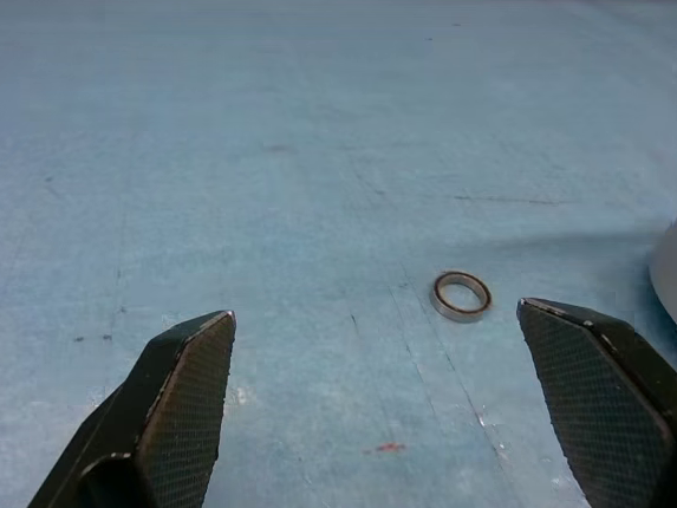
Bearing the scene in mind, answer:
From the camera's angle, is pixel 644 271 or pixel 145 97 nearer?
pixel 644 271

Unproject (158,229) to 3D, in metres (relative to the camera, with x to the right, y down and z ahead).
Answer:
(-0.071, -0.009, 0.182)

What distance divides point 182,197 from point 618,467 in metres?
0.175

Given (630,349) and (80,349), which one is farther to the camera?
(80,349)

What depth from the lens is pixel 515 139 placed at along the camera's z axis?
0.266m

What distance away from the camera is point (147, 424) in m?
0.064

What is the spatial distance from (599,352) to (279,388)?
0.091 meters

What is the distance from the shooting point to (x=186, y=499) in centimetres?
7.5

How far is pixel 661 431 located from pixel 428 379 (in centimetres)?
8.4

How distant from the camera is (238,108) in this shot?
252 mm

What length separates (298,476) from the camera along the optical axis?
12.2 centimetres

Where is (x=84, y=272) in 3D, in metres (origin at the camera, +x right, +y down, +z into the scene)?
(-0.092, 0.007, 0.166)

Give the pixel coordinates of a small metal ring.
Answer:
[460,294]

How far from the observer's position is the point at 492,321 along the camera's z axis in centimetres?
16.2

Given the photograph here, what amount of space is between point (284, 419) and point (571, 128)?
252 millimetres

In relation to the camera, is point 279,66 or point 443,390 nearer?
point 443,390

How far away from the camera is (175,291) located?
6.35 inches

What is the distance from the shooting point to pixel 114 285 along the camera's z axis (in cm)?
16.3
